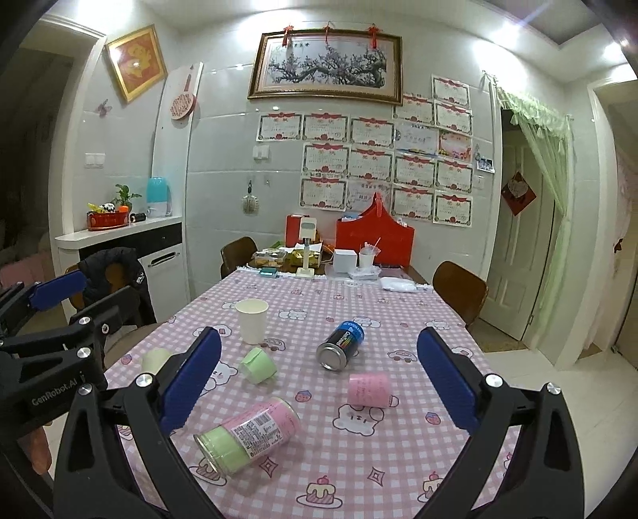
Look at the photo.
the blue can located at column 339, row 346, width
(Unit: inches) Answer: approximately 2.4in
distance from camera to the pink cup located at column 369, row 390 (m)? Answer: approximately 0.345m
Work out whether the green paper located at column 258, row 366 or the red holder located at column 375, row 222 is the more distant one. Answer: the red holder
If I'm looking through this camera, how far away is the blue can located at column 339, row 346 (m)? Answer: approximately 0.439m
